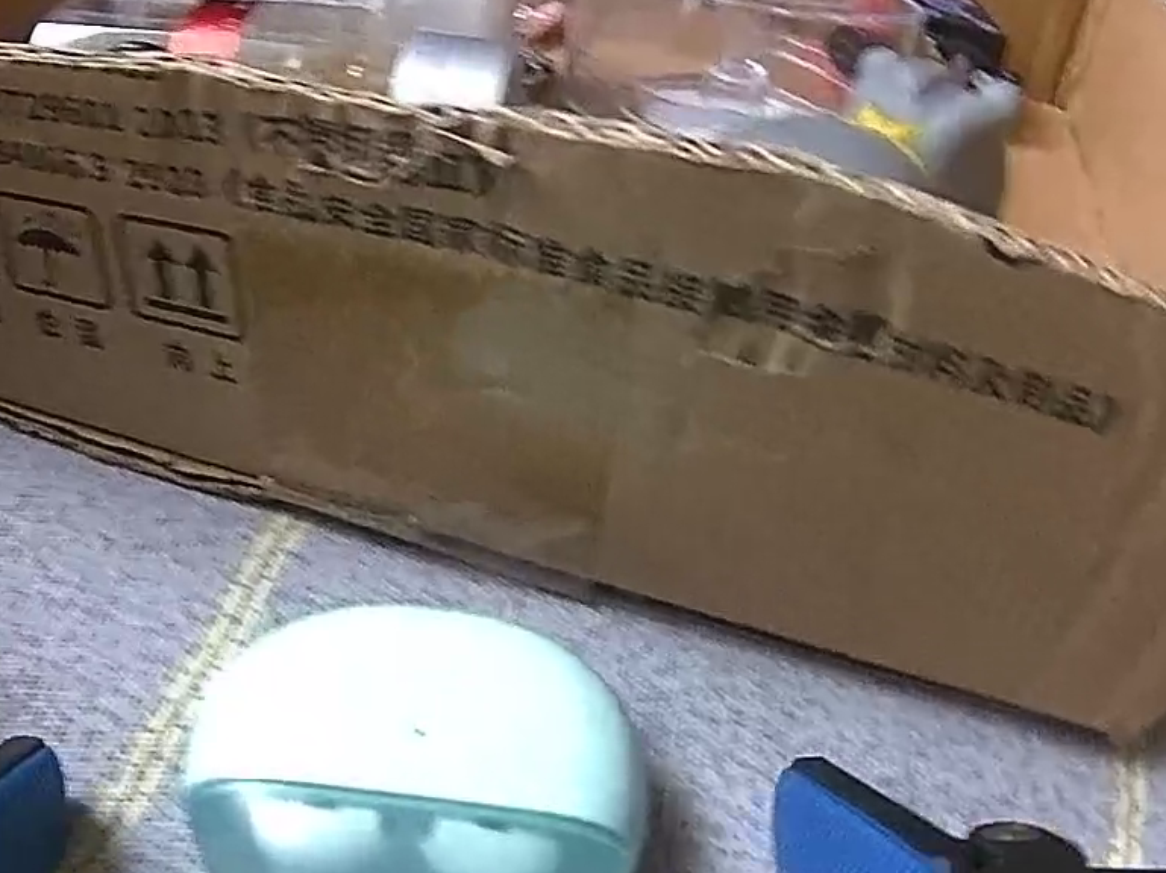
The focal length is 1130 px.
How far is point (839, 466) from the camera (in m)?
0.14
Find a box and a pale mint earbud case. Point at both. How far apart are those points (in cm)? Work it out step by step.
Box: pixel (1019, 459), depth ≈ 12.6 cm
Pale mint earbud case: pixel (404, 787), depth ≈ 13.0 cm
Difference across the image ≈ 8.5 cm
Depth difference = 13.0 - 12.6 = 0.4 cm
Distance = sqrt(difference across the image^2 + depth difference^2) = sqrt(8.5^2 + 0.4^2) = 8.5 cm
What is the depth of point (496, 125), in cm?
12.5
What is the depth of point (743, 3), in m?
0.24
